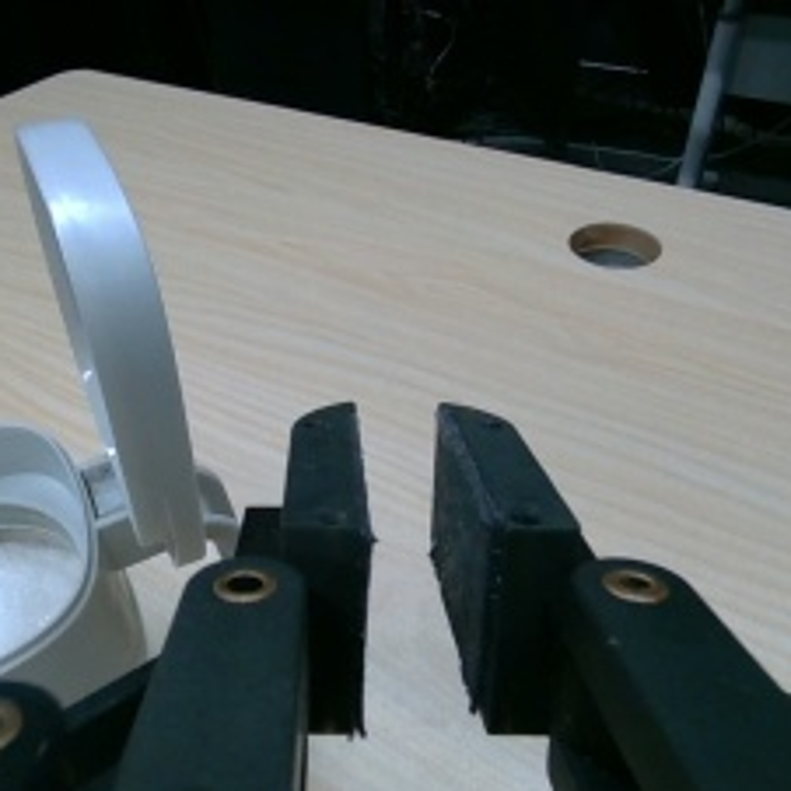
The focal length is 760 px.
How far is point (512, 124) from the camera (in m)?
1.935
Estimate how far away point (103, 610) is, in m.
0.159
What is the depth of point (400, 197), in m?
0.481
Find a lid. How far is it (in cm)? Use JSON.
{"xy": [99, 257], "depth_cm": 11.0}
